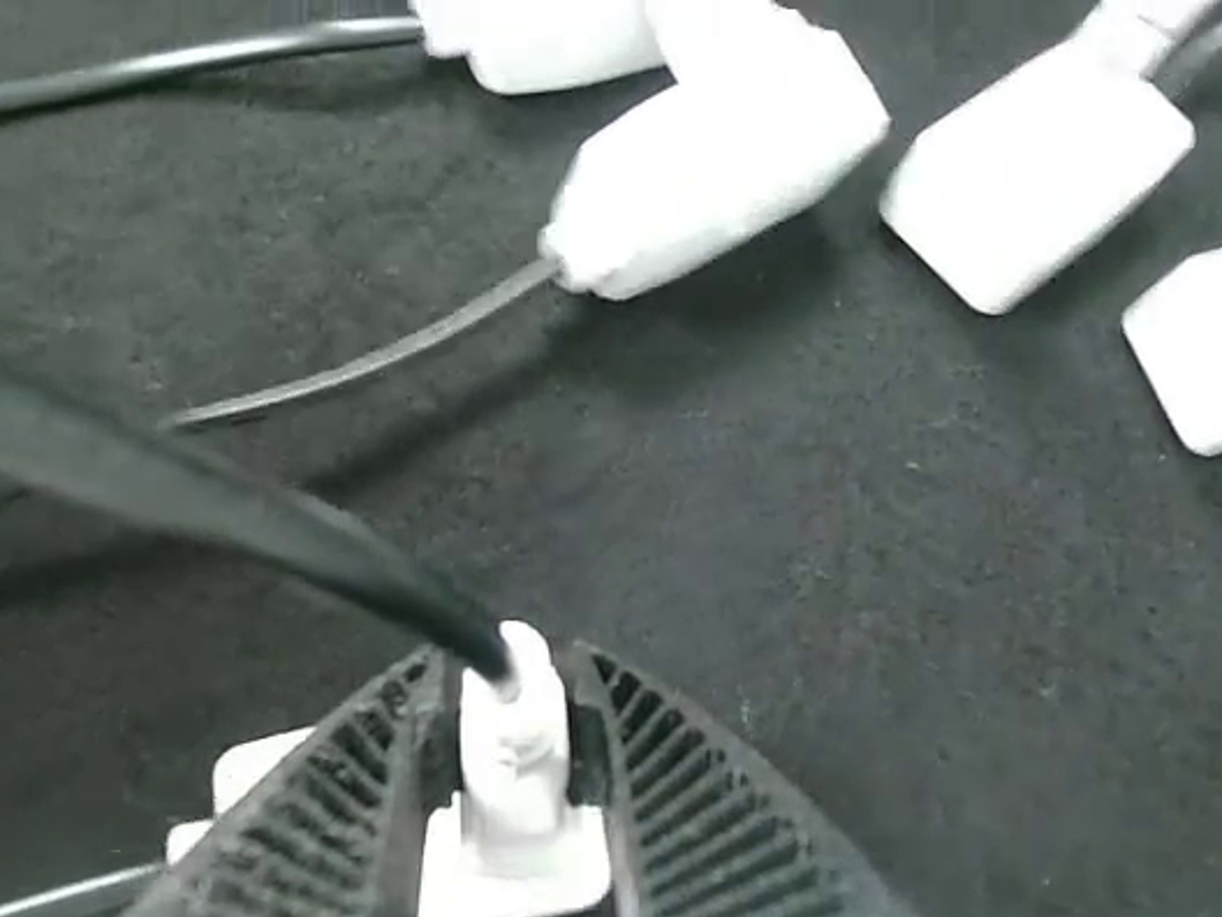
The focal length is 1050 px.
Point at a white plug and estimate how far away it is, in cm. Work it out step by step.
Pixel: (521, 45)
Edges: (427, 47), (656, 47)
Apparent size = 656 − 427 = 229 px
Physical size ≈ 4.1 cm
Depth = focal length × physical size ÷ apparent size = 1050 × 4.1 ÷ 229 = 18.8 cm
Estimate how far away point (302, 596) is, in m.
0.161
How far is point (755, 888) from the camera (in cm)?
9.0
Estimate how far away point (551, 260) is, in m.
0.167
